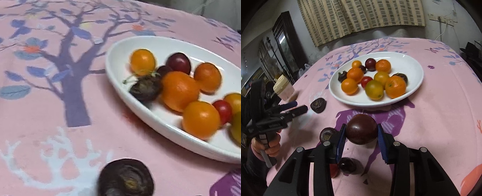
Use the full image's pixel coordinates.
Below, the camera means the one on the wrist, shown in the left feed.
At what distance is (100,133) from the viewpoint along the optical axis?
7.89 inches

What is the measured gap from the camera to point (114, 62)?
0.879ft

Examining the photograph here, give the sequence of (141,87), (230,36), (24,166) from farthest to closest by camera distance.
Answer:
(230,36), (141,87), (24,166)

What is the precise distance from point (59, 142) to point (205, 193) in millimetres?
137

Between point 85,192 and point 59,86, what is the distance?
0.137 m

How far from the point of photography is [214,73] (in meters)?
0.282

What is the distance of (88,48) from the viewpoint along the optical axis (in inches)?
13.40

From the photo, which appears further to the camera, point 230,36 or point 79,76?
point 230,36

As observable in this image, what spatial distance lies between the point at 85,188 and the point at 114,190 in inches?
1.18

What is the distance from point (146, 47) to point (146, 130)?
0.171 m

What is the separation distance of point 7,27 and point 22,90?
217 millimetres

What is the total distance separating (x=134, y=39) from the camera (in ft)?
1.073

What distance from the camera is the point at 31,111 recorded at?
0.208 m

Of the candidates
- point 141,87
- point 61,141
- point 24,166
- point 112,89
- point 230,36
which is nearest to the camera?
point 24,166

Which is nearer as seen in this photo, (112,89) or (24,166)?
(24,166)

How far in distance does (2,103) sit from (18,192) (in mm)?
110

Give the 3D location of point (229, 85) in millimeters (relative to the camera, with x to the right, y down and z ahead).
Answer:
(182, -26, 334)

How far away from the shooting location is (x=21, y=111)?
204mm

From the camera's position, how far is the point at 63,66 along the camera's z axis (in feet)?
0.934

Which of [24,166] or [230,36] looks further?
[230,36]

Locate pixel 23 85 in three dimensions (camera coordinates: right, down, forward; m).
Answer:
(-0.113, -0.018, 0.240)

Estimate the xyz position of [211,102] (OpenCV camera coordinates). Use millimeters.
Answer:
(125, 2, 282)

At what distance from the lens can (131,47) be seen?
31.9 cm
